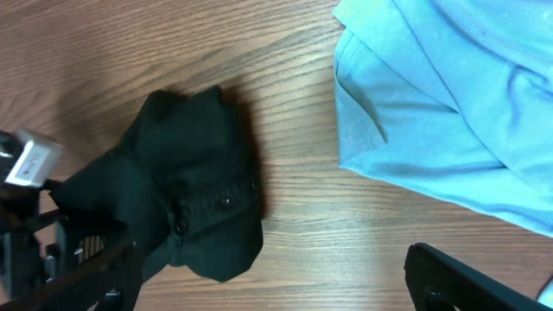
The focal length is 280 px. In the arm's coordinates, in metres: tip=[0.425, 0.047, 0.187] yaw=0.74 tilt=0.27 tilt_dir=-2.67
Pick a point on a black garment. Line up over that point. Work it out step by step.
Black garment: pixel (171, 182)
Going straight down, the gripper lands at: (326, 122)
Gap right in the image ~ -0.138 m
Gap up in the image ~ -0.054 m
Image right, in the arm's axes = (cos(yaw), sin(yaw)) = (cos(0.74), sin(0.74)) = (0.738, 0.674)
Image up, in the arm's axes = (-sin(yaw), cos(yaw)) = (-0.674, 0.738)
Move = gap right * image right + gap up * image up = -0.138 * (0.738, 0.674) + (-0.054) * (-0.674, 0.738) = (-0.065, -0.133) m
Goal = tip + move = (0.425, 0.047) + (-0.065, -0.133) = (0.360, -0.086) m
Distance to move = sqrt((-0.065)**2 + (-0.133)**2) = 0.148 m
Lined up already (within 0.02 m)? 0.148 >= 0.02, so no
